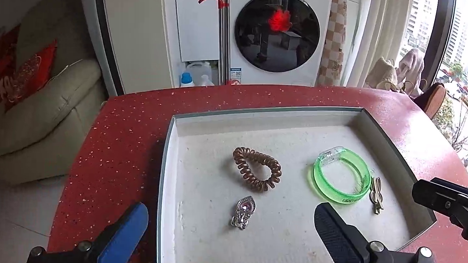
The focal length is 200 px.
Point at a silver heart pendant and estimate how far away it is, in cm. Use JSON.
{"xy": [244, 211], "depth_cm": 18.4}
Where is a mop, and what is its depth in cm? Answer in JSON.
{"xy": [224, 21], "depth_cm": 76.9}
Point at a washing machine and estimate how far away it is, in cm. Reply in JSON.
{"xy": [278, 25], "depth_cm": 94.2}
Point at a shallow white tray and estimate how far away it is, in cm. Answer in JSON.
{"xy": [177, 171], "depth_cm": 22.6}
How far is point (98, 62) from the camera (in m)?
0.76
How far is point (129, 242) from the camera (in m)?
0.08
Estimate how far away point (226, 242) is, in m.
0.17
